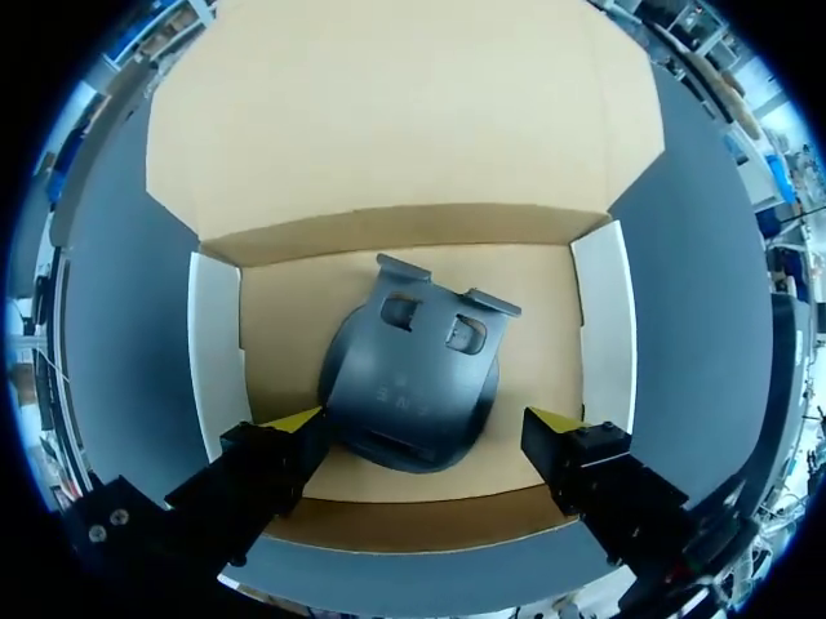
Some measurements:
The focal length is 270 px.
Edge to edge, the grey metal phone stand spans 84 mm.
